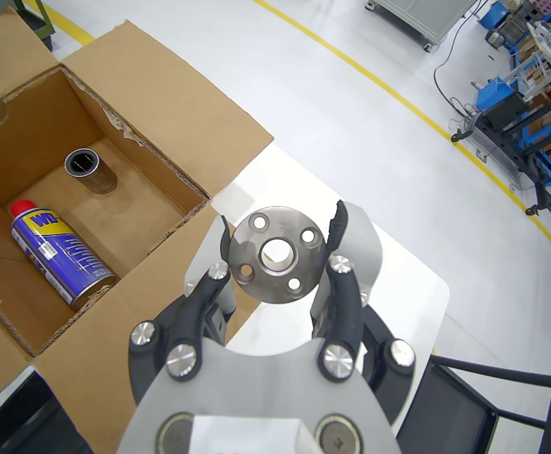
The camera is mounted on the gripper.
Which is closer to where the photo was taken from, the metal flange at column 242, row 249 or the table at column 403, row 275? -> metal flange
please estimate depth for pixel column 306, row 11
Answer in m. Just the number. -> 1.83
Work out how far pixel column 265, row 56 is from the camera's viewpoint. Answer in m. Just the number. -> 1.47
